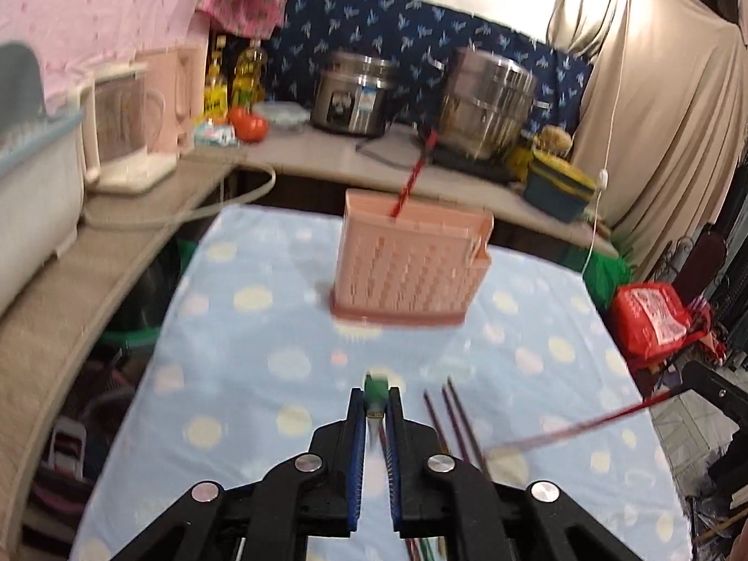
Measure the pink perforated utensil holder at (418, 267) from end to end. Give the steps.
True span ≈ 15.6 cm
Endpoints: (404, 324), (422, 201)
Span in pixels = √((422 - 404)² + (324 - 201)²) = 124 px
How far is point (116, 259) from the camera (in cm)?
32.3
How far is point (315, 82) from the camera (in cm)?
104.1
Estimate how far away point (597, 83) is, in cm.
80.1
